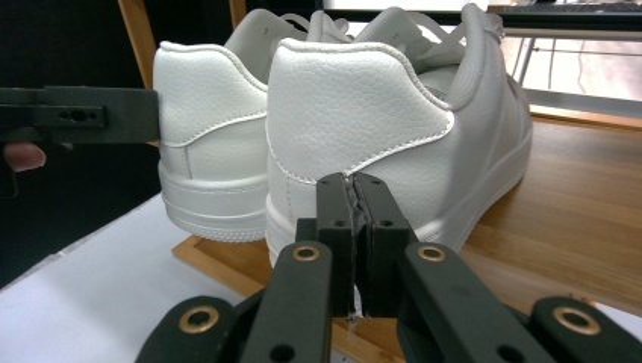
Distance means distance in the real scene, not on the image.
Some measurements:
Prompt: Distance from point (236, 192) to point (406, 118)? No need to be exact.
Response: 0.12 metres.

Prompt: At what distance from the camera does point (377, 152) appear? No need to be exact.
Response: 0.10 metres.

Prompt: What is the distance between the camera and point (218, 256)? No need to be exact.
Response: 0.43 metres.

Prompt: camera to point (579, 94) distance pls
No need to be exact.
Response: 1.54 metres.

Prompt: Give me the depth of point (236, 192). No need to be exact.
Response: 0.18 metres.

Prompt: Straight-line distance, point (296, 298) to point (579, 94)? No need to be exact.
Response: 1.97 metres.

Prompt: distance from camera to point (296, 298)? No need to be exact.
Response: 0.06 metres.

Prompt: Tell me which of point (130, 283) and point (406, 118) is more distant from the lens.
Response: Point (130, 283).

